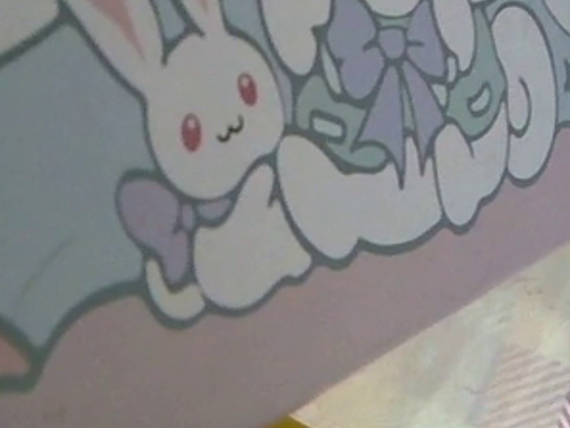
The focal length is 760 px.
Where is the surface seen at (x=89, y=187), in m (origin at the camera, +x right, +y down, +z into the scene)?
(-0.015, -0.002, 0.056)

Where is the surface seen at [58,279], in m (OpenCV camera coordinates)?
(-0.017, 0.005, 0.055)

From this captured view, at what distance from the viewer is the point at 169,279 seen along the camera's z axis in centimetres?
6.3

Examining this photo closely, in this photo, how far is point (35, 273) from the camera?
0.053 m

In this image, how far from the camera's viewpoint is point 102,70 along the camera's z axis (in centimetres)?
5.5

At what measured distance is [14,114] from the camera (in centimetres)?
5.0

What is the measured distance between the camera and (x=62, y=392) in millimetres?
56

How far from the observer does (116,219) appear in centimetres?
5.8

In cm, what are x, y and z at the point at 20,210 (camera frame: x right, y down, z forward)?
(-1.9, 0.0, 5.2)

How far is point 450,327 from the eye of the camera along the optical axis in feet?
1.293

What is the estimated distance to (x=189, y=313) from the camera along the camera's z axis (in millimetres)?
65

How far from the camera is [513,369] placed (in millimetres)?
501
